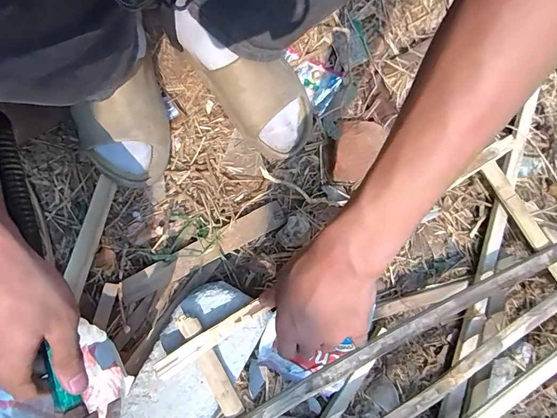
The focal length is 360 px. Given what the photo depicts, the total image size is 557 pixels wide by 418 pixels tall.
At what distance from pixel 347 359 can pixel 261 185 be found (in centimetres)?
24.8

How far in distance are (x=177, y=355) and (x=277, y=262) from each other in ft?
0.564

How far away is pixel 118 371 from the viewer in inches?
15.95

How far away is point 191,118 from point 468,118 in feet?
1.289

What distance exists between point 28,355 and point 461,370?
424mm

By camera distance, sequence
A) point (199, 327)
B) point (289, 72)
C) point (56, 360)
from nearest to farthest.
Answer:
1. point (56, 360)
2. point (199, 327)
3. point (289, 72)

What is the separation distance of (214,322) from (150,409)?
4.39 inches

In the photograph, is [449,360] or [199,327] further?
[449,360]

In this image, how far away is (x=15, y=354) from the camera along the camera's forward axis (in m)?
0.261

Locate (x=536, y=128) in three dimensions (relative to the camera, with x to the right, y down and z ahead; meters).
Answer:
(0.374, -0.116, 0.517)

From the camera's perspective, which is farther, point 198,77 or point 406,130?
point 198,77

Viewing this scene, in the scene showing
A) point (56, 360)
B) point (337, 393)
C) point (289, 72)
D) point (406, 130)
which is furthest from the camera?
point (289, 72)

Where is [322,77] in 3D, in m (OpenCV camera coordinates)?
(0.063, -0.190, 0.515)

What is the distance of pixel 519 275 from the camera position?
0.438m

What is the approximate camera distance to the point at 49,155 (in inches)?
19.68

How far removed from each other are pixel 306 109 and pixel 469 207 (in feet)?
0.879

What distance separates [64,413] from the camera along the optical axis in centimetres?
29.5

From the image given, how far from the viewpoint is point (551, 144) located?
50.7 cm

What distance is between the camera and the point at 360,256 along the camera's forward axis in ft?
0.854

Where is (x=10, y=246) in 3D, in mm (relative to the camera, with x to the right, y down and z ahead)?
(-198, 27, 264)

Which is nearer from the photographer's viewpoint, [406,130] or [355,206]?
[406,130]

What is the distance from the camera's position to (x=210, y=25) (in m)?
0.407

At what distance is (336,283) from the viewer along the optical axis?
274 millimetres
